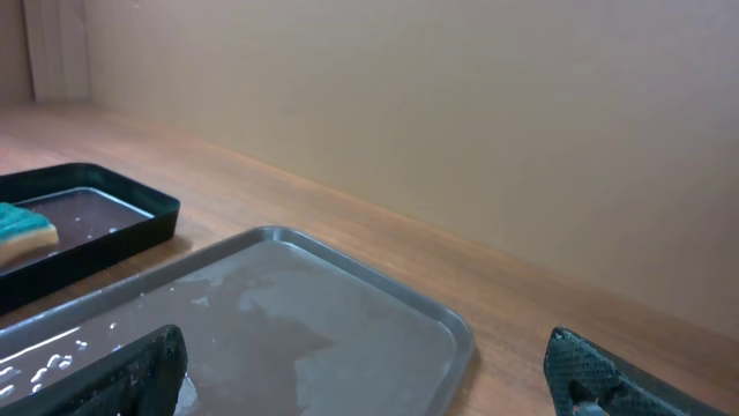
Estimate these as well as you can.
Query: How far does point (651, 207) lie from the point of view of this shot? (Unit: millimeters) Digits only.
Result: 509
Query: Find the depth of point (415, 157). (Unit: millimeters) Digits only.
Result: 628
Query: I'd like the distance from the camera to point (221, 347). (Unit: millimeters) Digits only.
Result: 322
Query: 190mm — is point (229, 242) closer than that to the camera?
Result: No.
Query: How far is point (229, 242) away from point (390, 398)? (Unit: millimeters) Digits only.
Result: 258
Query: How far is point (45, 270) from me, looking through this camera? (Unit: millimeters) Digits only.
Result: 320
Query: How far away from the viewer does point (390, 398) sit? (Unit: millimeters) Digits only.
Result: 311
